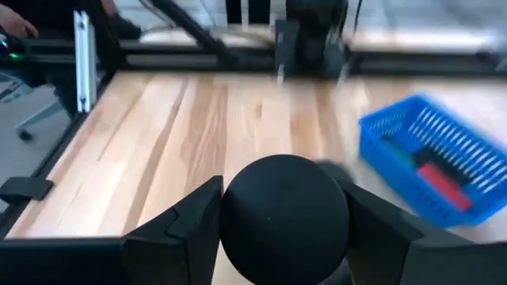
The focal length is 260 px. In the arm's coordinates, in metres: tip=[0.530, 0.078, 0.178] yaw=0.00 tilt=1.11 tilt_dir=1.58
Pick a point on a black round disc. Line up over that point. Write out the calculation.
Black round disc: at (283, 207)
Where the gripper would land: (279, 187)
Offset right in the image ≈ -0.001 m
Offset up in the image ≈ -0.017 m
Image right, in the arm's axes = (cos(yaw), sin(yaw)) = (cos(0.00), sin(0.00)) = (1.000, 0.000)
Image up, in the arm's axes = (-sin(yaw), cos(yaw)) = (0.000, 1.000)
Move = offset right × image right + offset up × image up = -0.001 × (1.000, 0.000) + (-0.017) × (0.000, 1.000) = (-0.001, -0.017) m
Goal = tip + move = (0.530, 0.078) + (-0.001, -0.017) = (0.529, 0.061) m
Length of the move = √((-0.001)² + (-0.017)²) = 0.017 m
Already lined up (within 0.02 m)? 0.017 < 0.02, so yes
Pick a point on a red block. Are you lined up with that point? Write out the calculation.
Red block: at (440, 181)
Where the gripper would land: (279, 187)
Offset right in the image ≈ 0.206 m
Offset up in the image ≈ 0.113 m
Image right, in the arm's axes = (cos(yaw), sin(yaw)) = (cos(0.00), sin(0.00)) = (1.000, 0.000)
Image up, in the arm's axes = (-sin(yaw), cos(yaw)) = (0.000, 1.000)
Move = offset right × image right + offset up × image up = 0.206 × (1.000, 0.000) + 0.113 × (0.000, 1.000) = (0.206, 0.113) m
Goal = tip + move = (0.530, 0.078) + (0.206, 0.113) = (0.736, 0.191) m
Length of the move = √(0.206² + 0.113²) = 0.235 m
Lined up (within 0.02 m)? 0.235 ≥ 0.02, so no
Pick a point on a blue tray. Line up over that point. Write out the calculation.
Blue tray: at (419, 146)
Where the gripper would land: (279, 187)
Offset right in the image ≈ 0.214 m
Offset up in the image ≈ 0.179 m
Image right, in the arm's axes = (cos(yaw), sin(yaw)) = (cos(0.00), sin(0.00)) = (1.000, 0.000)
Image up, in the arm's axes = (-sin(yaw), cos(yaw)) = (0.000, 1.000)
Move = offset right × image right + offset up × image up = 0.214 × (1.000, 0.000) + 0.179 × (0.000, 1.000) = (0.214, 0.179) m
Goal = tip + move = (0.530, 0.078) + (0.214, 0.179) = (0.744, 0.257) m
Length of the move = √(0.214² + 0.179²) = 0.279 m
Already lined up (within 0.02 m)? 0.279 ≥ 0.02, so no
